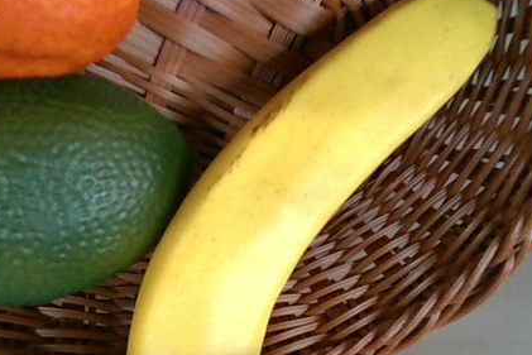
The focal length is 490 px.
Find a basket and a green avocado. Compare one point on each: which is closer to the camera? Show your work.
Basket: pixel (454, 238), depth ≈ 16.7 cm
Green avocado: pixel (25, 191), depth ≈ 11.9 cm
Compare the depths: 11.9 < 16.7
Closer: green avocado
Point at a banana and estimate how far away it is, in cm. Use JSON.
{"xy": [277, 225], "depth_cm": 12.7}
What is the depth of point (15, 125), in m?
0.120
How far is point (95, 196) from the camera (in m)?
0.125
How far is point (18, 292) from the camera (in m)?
0.130
